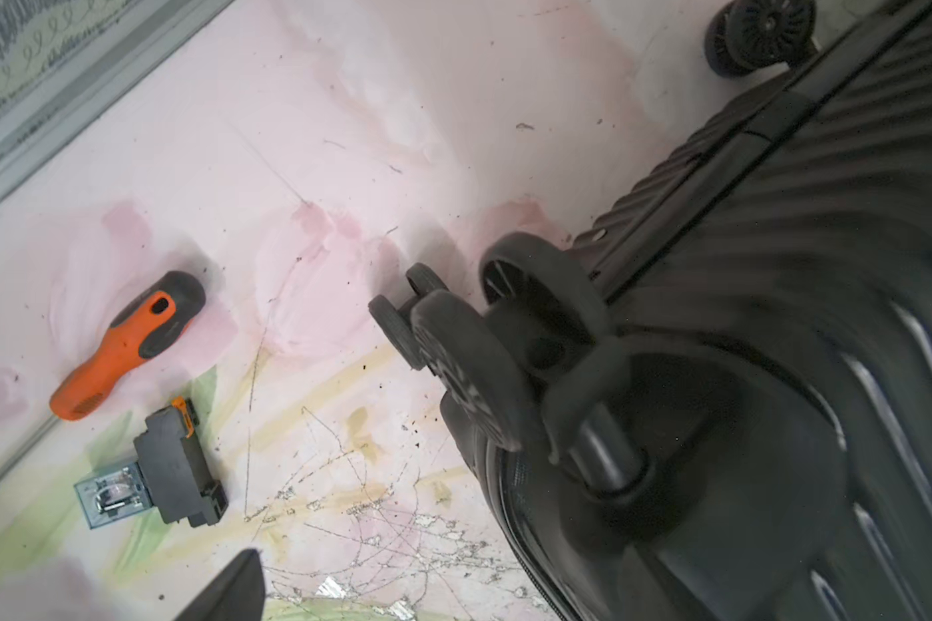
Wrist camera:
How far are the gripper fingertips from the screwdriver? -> 9.1 inches
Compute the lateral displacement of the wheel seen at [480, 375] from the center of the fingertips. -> right by 0.4 inches
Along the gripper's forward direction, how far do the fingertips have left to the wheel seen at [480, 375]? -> 1.6 inches
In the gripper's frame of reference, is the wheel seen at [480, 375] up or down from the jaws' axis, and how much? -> up by 0.8 inches
